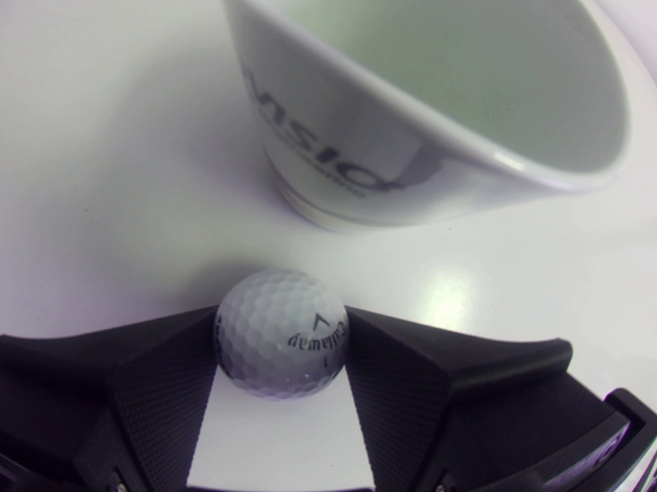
Which edge should a side-to-side scan start from, right or left, if the white ceramic cup is meant to come after the white dimpled golf ball?
Left
If this image were rotated 180 degrees, on which side of the white ceramic cup would the white dimpled golf ball be, right or left?
Right
Cropping slivers off the image's lower edge, which object is lost sooner, the white ceramic cup or the white dimpled golf ball?
The white dimpled golf ball
